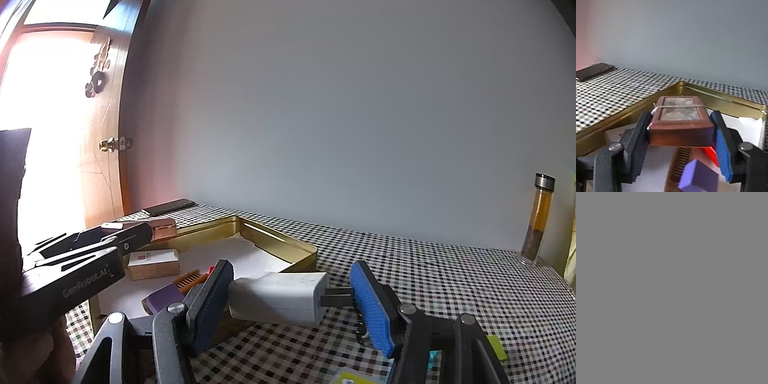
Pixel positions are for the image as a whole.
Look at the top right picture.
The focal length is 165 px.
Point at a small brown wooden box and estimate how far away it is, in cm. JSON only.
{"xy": [681, 124], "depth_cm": 9.8}
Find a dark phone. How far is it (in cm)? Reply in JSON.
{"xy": [591, 71], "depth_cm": 46.2}
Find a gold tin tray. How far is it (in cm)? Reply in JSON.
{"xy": [621, 118], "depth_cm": 22.1}
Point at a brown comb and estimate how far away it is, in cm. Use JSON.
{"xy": [676, 169], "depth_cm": 16.8}
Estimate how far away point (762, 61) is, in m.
0.48
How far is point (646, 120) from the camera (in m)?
0.10
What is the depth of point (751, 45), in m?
0.48
